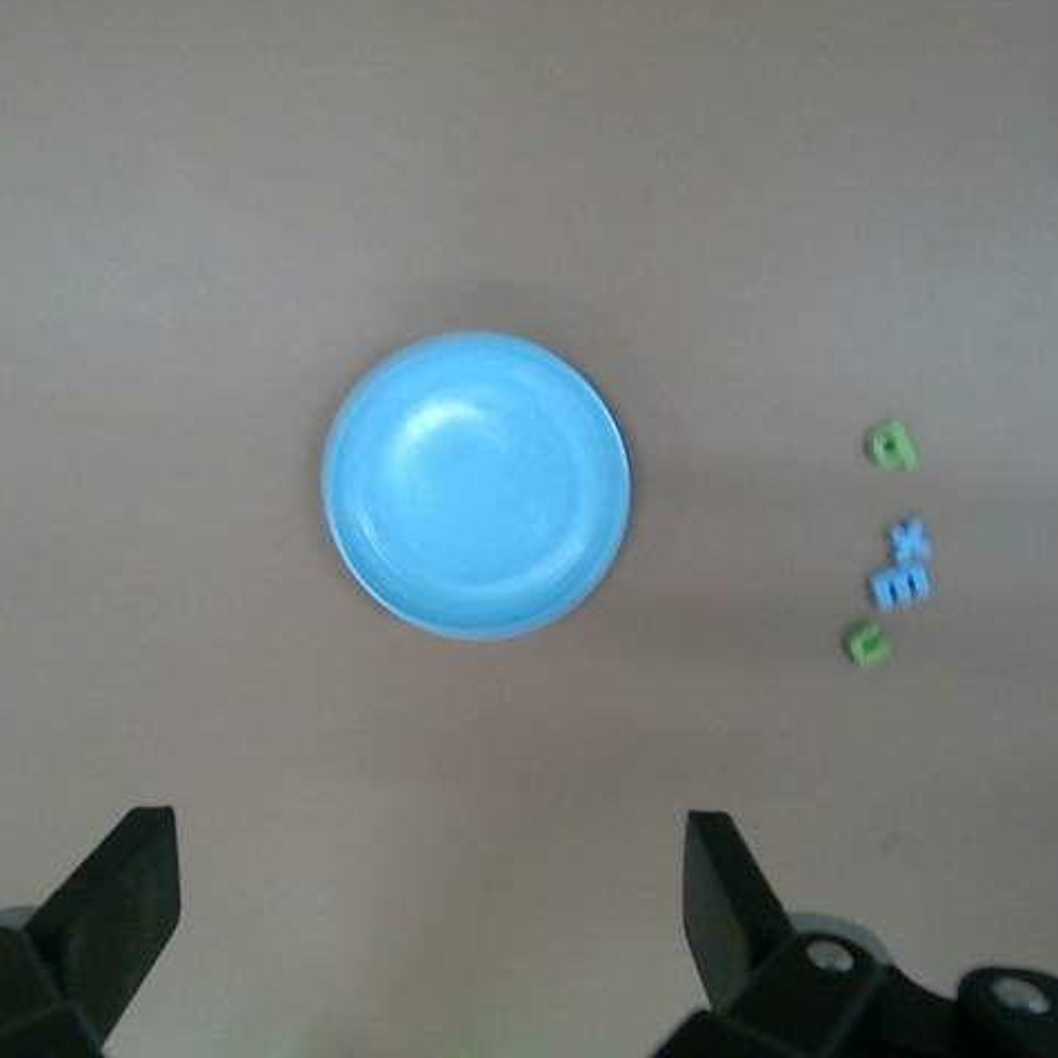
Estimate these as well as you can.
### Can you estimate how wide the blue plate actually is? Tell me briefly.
About 199 millimeters.

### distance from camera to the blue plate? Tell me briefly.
It's roughly 585 millimeters from the lens.

